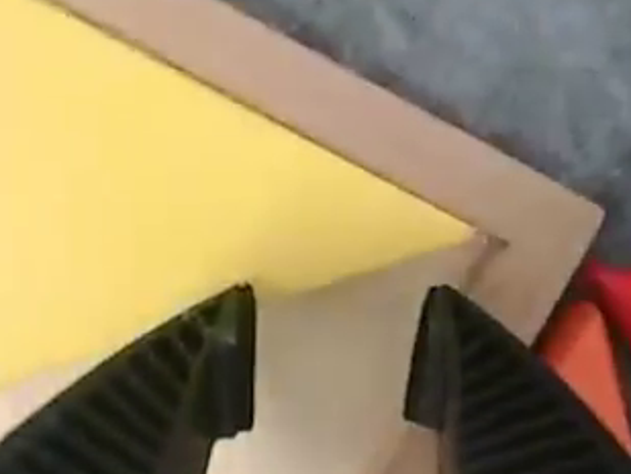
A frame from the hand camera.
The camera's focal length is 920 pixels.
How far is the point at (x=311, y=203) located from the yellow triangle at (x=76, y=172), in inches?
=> about 1.2in
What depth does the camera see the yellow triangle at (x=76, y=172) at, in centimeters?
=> about 11.4cm
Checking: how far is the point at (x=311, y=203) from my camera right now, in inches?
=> about 4.6in
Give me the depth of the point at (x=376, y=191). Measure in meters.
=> about 0.118m
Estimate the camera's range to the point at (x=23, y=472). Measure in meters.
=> about 0.091m
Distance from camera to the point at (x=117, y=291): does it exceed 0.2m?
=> no
